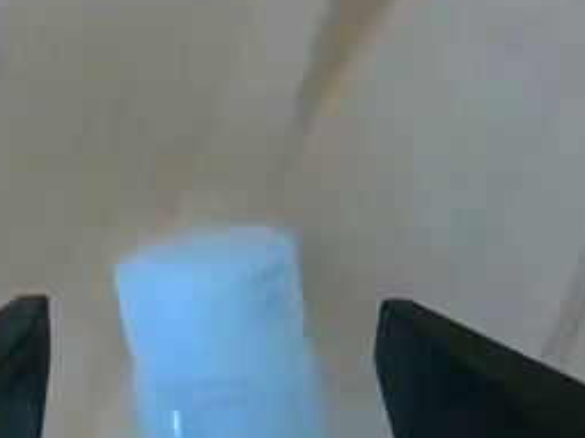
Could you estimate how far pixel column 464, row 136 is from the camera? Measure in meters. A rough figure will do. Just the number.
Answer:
0.16
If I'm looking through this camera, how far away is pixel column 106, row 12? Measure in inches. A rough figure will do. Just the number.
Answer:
5
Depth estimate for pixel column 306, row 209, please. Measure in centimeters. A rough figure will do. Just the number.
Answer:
15
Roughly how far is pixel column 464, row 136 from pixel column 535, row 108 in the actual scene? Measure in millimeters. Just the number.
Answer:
16
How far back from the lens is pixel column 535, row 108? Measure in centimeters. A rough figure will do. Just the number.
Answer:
16
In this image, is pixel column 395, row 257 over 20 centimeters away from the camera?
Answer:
no
